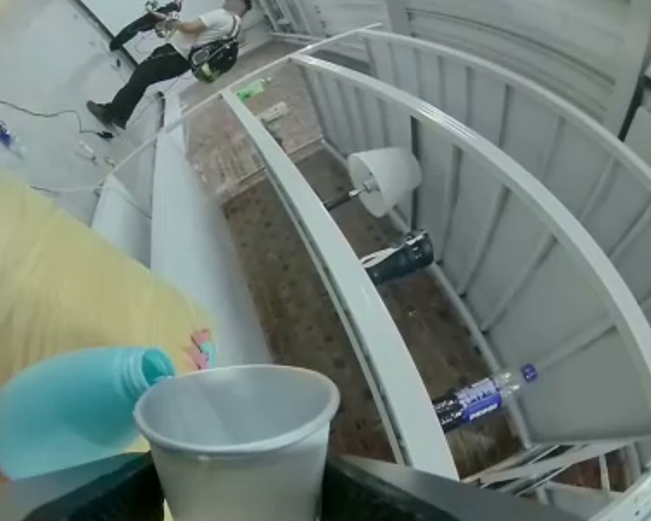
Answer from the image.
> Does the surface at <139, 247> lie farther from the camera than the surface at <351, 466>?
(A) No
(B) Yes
(B)
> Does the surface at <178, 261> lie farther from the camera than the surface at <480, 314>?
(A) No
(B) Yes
(A)
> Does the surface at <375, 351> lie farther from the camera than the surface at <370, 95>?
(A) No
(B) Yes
(A)
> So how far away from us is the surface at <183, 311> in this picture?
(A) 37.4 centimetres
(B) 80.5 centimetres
(A)
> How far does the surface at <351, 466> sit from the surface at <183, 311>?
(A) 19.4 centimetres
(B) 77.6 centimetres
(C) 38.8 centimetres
(C)
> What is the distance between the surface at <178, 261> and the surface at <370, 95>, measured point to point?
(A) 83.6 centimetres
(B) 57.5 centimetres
(A)
